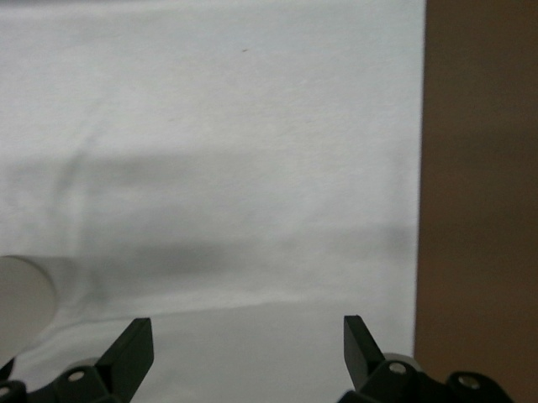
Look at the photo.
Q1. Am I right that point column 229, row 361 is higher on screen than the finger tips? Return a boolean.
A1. False

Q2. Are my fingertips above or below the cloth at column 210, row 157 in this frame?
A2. Below

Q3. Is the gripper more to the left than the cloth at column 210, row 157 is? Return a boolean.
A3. False

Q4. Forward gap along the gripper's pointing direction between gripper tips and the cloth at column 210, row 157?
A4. About 15.6 centimeters

